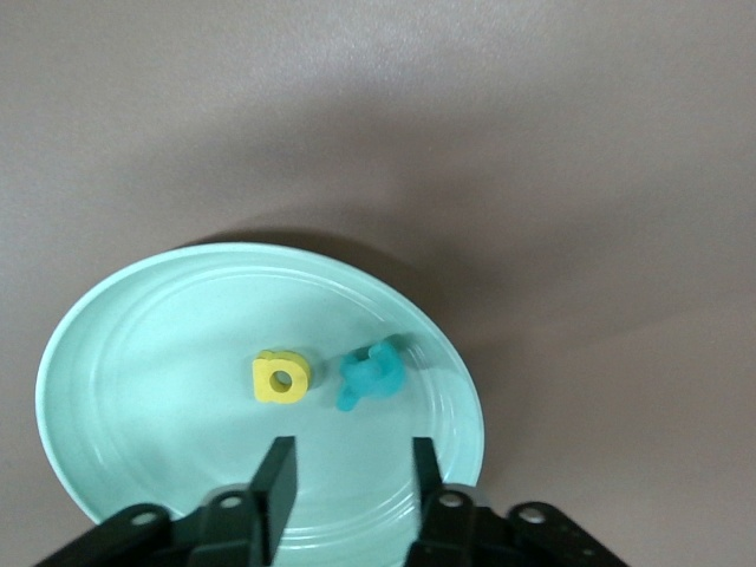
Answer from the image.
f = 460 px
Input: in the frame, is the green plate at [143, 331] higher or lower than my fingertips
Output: higher
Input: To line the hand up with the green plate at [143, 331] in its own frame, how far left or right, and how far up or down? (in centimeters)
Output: 9.5 left; 4.0 up
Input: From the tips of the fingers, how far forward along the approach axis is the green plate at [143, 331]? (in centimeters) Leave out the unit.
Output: 4.1
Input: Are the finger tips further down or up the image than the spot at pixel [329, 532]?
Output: up
